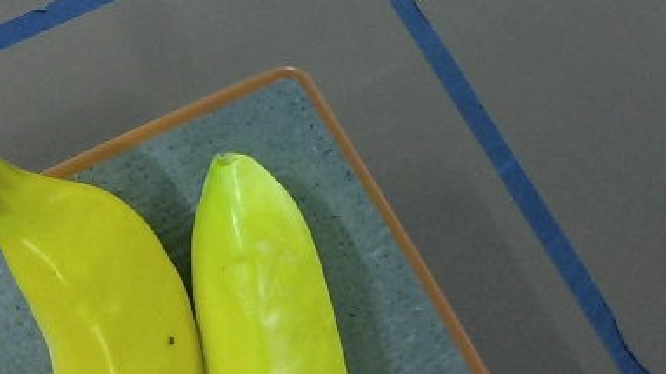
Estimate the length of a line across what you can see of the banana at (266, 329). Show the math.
Physical size: about 3.6 cm
Edges: (202, 338), (335, 321)
Size in the image = sqrt((335 - 202)^2 + (338 - 321)^2) = 134 px
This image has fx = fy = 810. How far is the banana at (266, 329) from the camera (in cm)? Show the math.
Depth = focal length * physical size / size in the image = 810 * 3.6 / 134 = 21.8 cm
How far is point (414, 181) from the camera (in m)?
0.319
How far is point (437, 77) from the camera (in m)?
0.334
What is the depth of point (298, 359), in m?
0.208
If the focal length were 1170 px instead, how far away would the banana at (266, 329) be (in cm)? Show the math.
Depth = focal length * physical size / size in the image = 1170 * 3.6 / 134 = 31.4 cm
